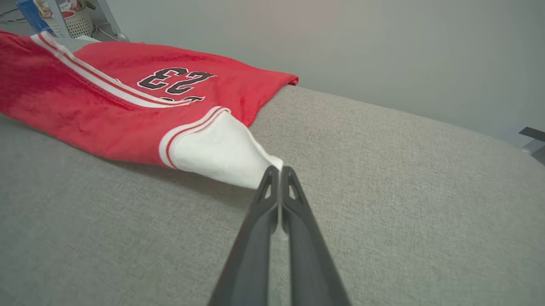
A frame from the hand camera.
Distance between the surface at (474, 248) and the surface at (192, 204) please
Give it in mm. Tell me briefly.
Around 264mm.
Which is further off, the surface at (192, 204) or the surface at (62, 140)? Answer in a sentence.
The surface at (62, 140) lies farther out.
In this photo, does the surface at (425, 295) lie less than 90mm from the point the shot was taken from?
no
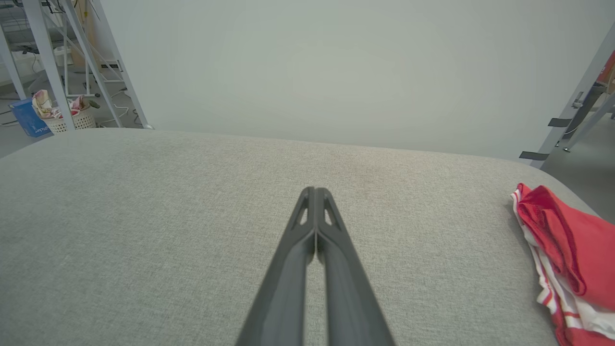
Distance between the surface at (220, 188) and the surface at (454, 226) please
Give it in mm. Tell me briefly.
Around 304mm.
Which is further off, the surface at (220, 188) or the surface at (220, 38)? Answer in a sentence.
The surface at (220, 38) lies farther out.
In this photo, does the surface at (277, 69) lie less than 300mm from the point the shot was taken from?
no
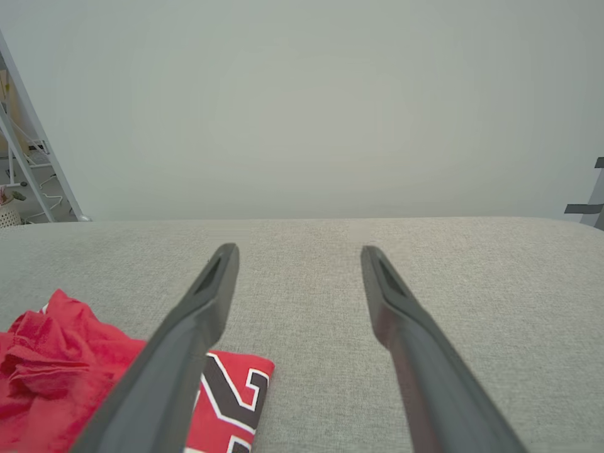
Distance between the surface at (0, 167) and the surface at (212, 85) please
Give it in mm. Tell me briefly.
Around 2642mm.
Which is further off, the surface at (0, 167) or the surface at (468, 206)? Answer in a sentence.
The surface at (0, 167) lies farther out.
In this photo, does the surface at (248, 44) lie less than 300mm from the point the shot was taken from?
no
